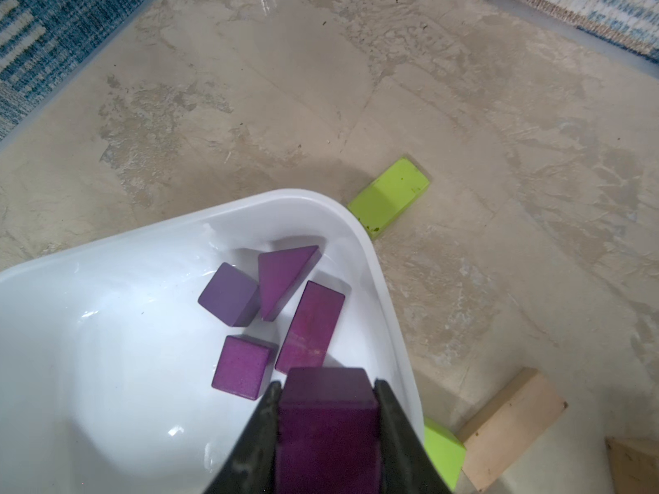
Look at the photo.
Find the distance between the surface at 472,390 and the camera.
~19.1 centimeters
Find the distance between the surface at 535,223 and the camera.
~21.6 centimeters
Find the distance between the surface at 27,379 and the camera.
~17.5 centimeters
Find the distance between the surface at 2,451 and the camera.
~15.6 centimeters
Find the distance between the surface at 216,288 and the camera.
~18.5 centimeters
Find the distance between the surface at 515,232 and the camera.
~21.5 centimeters
